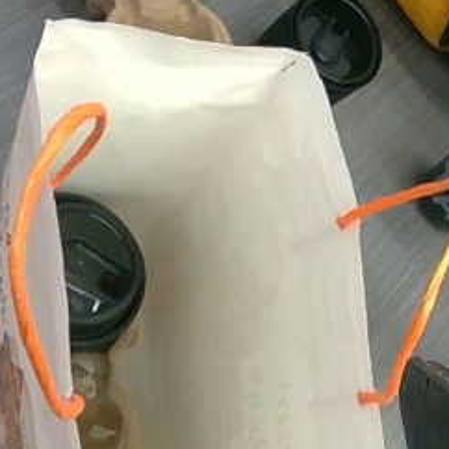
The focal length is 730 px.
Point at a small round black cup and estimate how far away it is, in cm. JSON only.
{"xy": [325, 25], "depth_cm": 61.9}
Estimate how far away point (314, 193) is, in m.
0.318
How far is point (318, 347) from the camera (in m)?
0.319
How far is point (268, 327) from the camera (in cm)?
36.4
